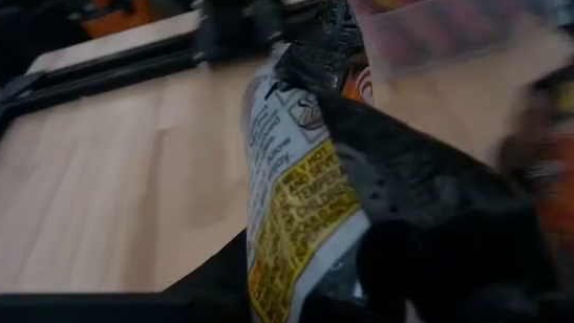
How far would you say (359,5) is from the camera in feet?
1.073

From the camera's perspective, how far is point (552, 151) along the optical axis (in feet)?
0.635

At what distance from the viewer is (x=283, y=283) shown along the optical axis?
6.0cm

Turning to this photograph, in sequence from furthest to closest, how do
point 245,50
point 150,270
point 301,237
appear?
1. point 245,50
2. point 150,270
3. point 301,237

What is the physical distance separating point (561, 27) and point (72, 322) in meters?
0.495

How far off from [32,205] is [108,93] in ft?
0.629

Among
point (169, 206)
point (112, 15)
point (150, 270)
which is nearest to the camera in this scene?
point (150, 270)

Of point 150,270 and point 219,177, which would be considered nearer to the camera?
point 150,270

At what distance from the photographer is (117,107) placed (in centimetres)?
47.6

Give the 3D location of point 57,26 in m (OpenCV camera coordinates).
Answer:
(-1.393, -0.817, 2.084)

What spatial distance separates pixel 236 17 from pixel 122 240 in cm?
31.0

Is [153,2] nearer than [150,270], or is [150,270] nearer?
[150,270]

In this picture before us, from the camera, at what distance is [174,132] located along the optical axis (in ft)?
1.347

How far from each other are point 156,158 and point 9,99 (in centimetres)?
32.4

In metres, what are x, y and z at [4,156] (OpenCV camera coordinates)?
(-0.384, -0.006, 0.463)

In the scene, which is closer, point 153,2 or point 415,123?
point 415,123

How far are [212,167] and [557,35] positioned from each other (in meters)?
0.399

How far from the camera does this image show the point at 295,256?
6.0 centimetres

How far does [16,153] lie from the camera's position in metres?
0.462

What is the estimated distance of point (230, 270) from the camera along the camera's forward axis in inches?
2.63

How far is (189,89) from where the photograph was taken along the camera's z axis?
46.0cm

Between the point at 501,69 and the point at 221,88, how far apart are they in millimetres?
321

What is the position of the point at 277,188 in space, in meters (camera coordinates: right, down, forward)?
(-0.002, 0.006, 0.070)
